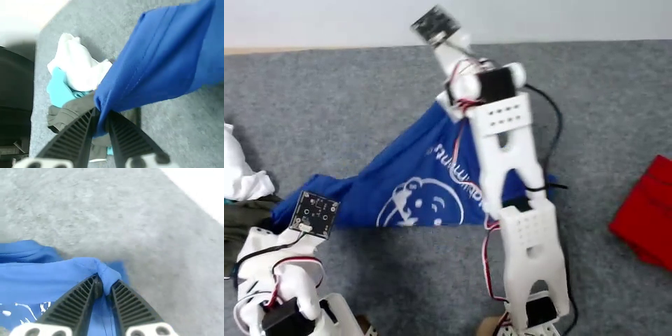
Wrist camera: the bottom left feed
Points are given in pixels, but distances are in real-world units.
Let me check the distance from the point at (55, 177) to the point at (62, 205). Somewhere around 49 mm.
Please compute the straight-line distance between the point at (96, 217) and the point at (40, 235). It's about 95 mm.
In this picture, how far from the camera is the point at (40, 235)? Estimated at 248 mm.
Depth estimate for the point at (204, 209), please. Close to 321 mm.
